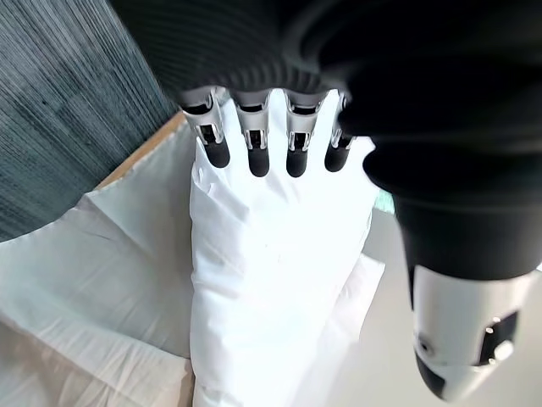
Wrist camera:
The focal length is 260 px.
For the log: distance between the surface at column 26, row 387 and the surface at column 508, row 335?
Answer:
About 19.8 inches
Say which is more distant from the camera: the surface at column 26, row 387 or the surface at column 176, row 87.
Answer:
The surface at column 26, row 387
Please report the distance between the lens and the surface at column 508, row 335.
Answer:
About 2.5 inches
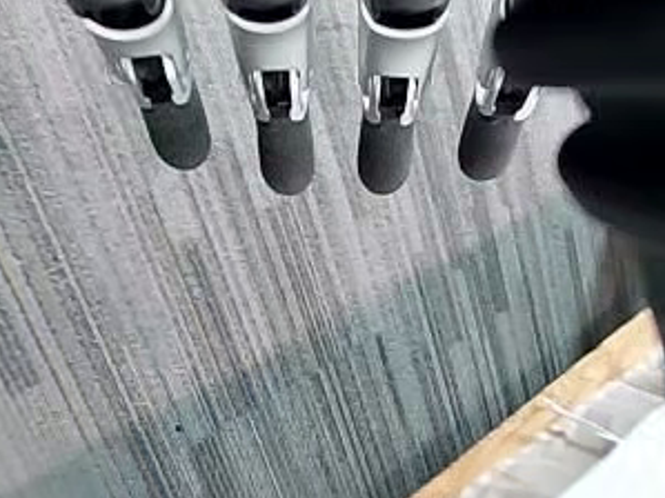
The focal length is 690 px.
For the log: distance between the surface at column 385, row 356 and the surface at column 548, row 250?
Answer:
About 11.9 inches
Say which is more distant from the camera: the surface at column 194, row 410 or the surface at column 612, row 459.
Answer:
The surface at column 194, row 410
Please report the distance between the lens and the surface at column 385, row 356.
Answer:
About 32.0 inches
